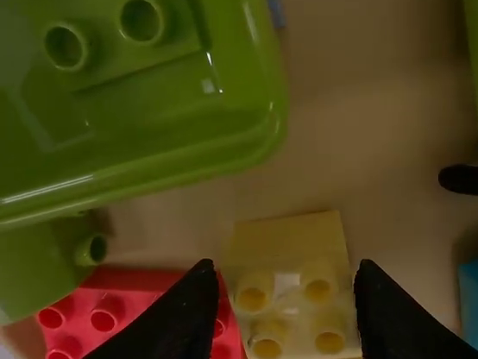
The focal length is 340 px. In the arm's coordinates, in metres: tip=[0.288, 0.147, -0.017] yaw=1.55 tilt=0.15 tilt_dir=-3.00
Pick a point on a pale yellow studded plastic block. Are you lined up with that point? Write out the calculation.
Pale yellow studded plastic block: at (289, 241)
Going straight down, the gripper lands at: (285, 279)
Offset right in the image ≈ 0.001 m
Offset up in the image ≈ 0.014 m
Image right, in the arm's axes = (cos(yaw), sin(yaw)) = (cos(1.55), sin(1.55)) = (0.021, 1.000)
Image up, in the arm's axes = (-sin(yaw), cos(yaw)) = (-1.000, 0.021)
Move = offset right × image right + offset up × image up = 0.001 × (0.021, 1.000) + 0.014 × (-1.000, 0.021) = (-0.014, 0.001) m
Goal = tip + move = (0.288, 0.147) + (-0.014, 0.001) = (0.274, 0.148) m
Distance to move = √((-0.014)² + 0.001²) = 0.014 m
Lined up (within 0.02 m)? 0.014 < 0.02, so yes
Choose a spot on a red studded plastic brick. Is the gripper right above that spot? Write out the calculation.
Red studded plastic brick: at (117, 291)
Going straight down, the gripper lands at: (285, 279)
Offset right in the image ≈ -0.050 m
Offset up in the image ≈ -0.006 m
Image right, in the arm's axes = (cos(yaw), sin(yaw)) = (cos(1.55), sin(1.55)) = (0.021, 1.000)
Image up, in the arm's axes = (-sin(yaw), cos(yaw)) = (-1.000, 0.021)
Move = offset right × image right + offset up × image up = -0.050 × (0.021, 1.000) + (-0.006) × (-1.000, 0.021) = (0.005, -0.050) m
Goal = tip + move = (0.288, 0.147) + (0.005, -0.050) = (0.293, 0.097) m
Distance to move = √(0.005² + (-0.050)²) = 0.050 m
Lined up (within 0.02 m)? 0.050 ≥ 0.02, so no
